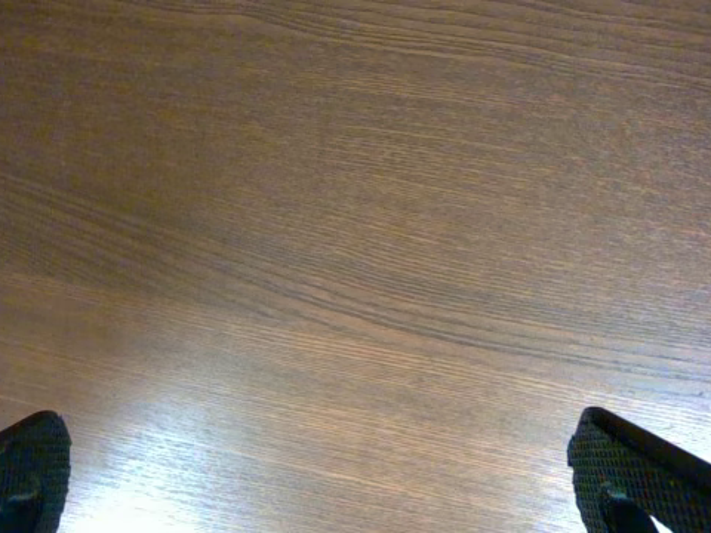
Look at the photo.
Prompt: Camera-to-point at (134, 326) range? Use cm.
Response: 31.8cm

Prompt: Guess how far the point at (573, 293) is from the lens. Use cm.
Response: 28.6cm

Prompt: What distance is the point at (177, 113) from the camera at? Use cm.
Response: 29.1cm

